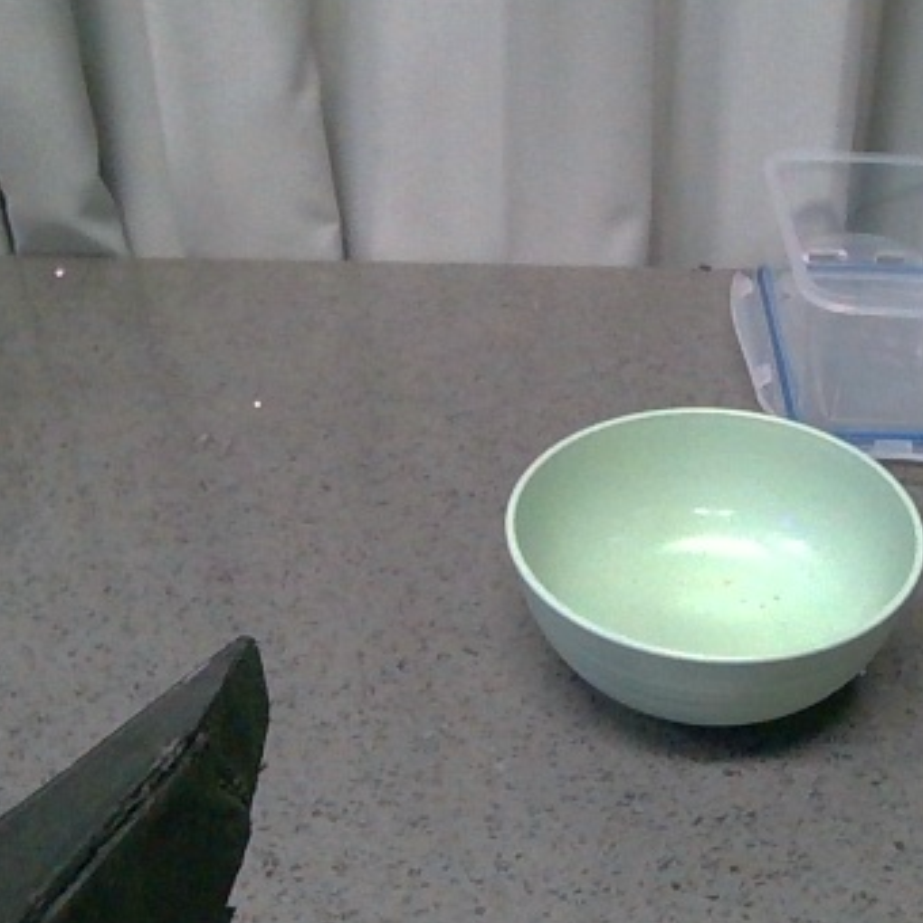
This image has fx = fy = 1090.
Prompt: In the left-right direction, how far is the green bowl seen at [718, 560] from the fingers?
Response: My estimate is 0.036 metres to the right.

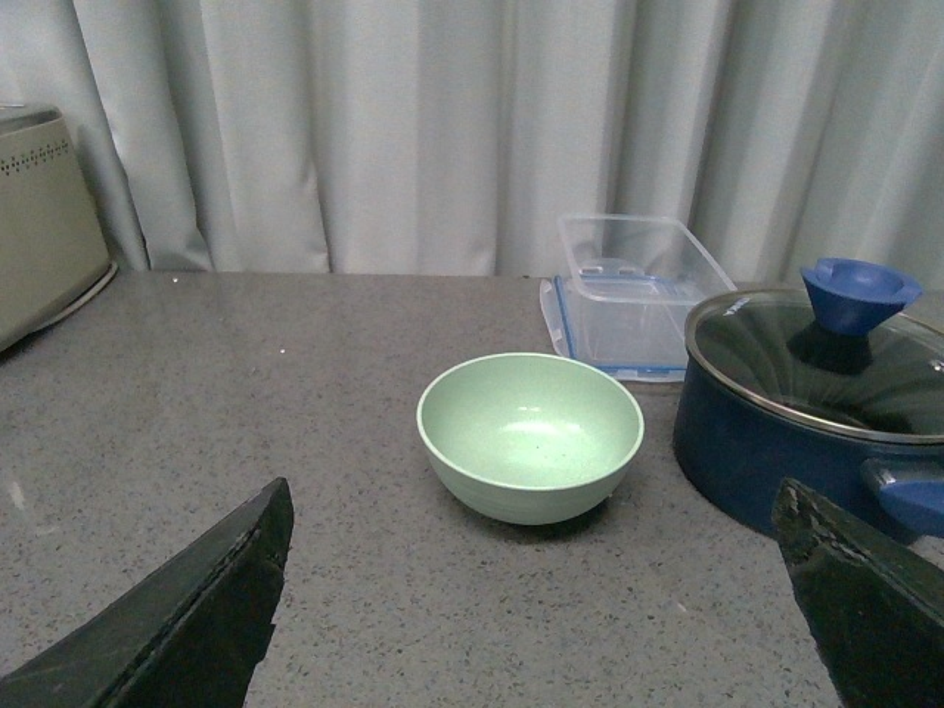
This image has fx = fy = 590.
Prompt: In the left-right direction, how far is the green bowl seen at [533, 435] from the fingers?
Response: My estimate is 0.034 metres to the right.

